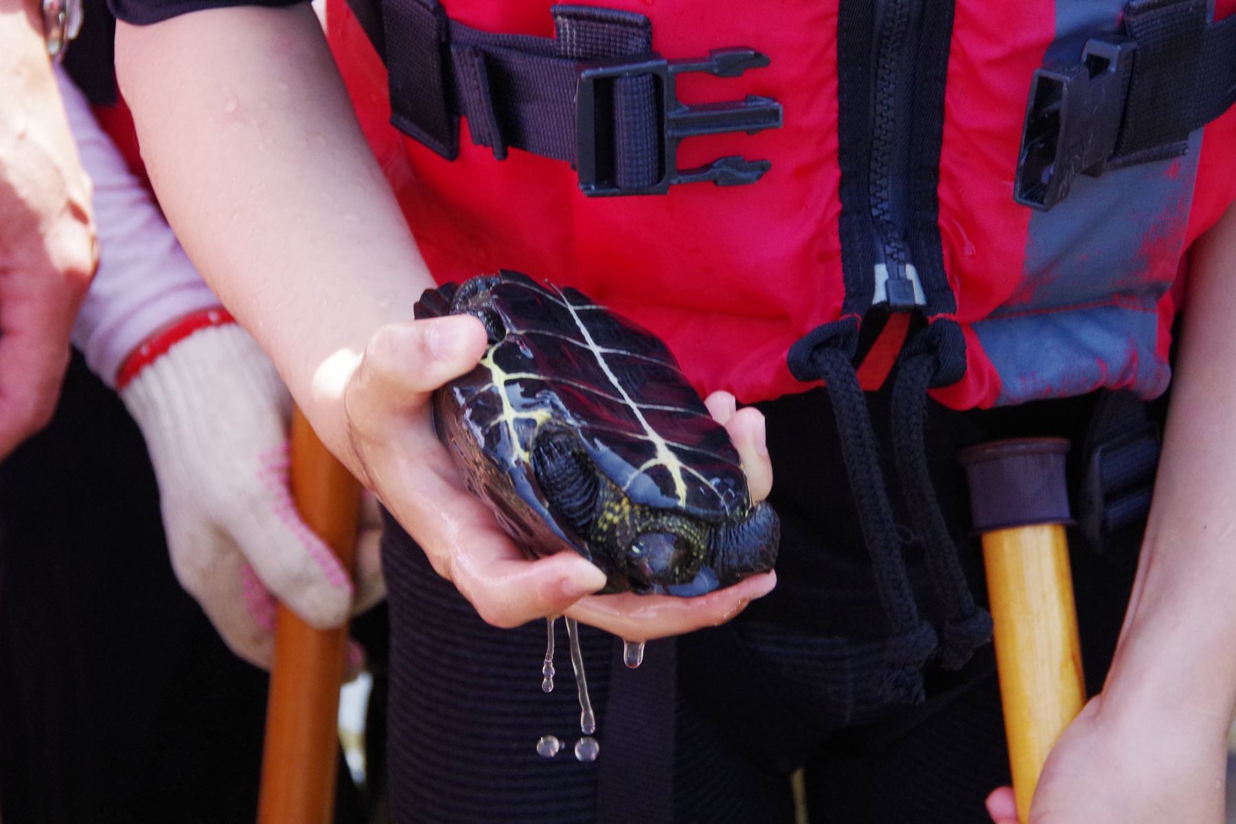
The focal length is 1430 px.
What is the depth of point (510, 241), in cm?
56.7
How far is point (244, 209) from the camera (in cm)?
54.4
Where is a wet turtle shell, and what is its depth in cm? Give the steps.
Location: (594, 441)
Edge pixels: (426, 290), (743, 577)
Size in pixels = √((743 - 426)² + (577 - 290)²) = 428 px
Real size ≈ 13.3 cm
Distance from the camera = focal length × real size / size in pixels = 1430 × 13.3 / 428 = 44.4 cm
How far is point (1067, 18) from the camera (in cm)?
49.0
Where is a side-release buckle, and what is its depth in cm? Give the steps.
Location: (671, 120)
Edge pixels: (577, 132), (780, 108)
Size in pixels = √((780 - 577)² + (132 - 108)²) = 204 px
Real size ≈ 7.1 cm
Distance from the camera = focal length × real size / size in pixels = 1430 × 7.1 / 204 = 49.8 cm
